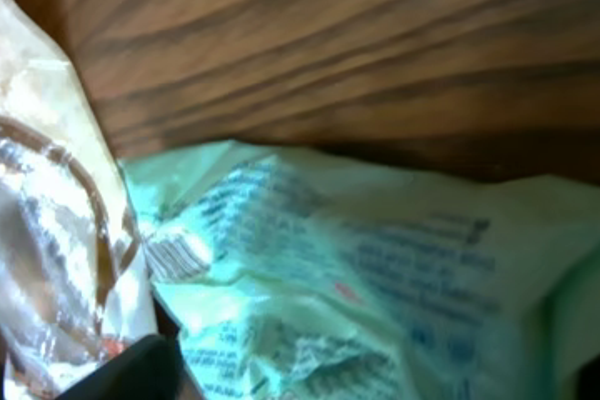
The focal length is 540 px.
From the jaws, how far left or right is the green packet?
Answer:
right 0.002m
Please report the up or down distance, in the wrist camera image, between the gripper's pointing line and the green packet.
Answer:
up 0.019m
